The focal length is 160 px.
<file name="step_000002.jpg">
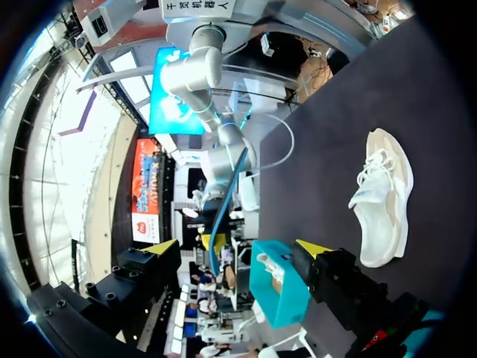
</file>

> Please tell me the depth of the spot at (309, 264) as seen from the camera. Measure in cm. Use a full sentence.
The estimated depth of the spot at (309, 264) from the camera is 7.8 cm.
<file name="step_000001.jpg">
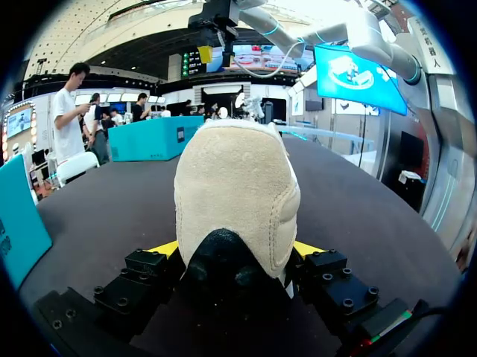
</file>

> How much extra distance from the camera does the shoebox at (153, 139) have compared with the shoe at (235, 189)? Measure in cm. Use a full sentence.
Along the optical axis, the shoebox at (153, 139) is offset behind the shoe at (235, 189) by 37.0 cm.
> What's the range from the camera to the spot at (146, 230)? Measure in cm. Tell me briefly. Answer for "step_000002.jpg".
The spot at (146, 230) is at a depth of 577.2 cm.
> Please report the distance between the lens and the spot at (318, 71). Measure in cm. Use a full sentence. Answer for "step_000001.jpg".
From the lens, the spot at (318, 71) is about 117.3 cm away.
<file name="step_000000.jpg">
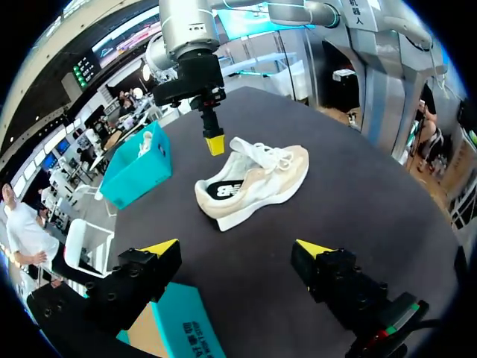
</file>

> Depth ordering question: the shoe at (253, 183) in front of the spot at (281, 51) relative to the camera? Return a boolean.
True
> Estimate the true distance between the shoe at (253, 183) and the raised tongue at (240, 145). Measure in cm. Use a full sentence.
In the real scene, the shoe at (253, 183) and the raised tongue at (240, 145) are separated by 7.4 cm, point to point.
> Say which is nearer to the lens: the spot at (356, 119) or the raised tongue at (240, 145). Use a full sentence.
Of the spot at (356, 119) and the raised tongue at (240, 145), the camera is closer to the raised tongue at (240, 145).
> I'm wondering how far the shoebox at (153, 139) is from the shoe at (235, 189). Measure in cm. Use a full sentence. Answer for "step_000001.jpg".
The shoe at (235, 189) and the shoebox at (153, 139) sit about 47.7 cm from each other.
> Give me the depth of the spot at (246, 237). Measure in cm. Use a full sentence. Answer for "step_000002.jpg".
Along the camera's viewing axis, the spot at (246, 237) is 257.9 cm out.
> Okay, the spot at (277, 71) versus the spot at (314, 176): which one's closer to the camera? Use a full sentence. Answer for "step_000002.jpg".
Comparing the spot at (277, 71) and the spot at (314, 176), the smaller distance from the camera belongs to the spot at (314, 176).
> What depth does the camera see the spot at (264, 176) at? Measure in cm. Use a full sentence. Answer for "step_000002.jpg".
From the lens, the spot at (264, 176) is about 105.1 cm away.
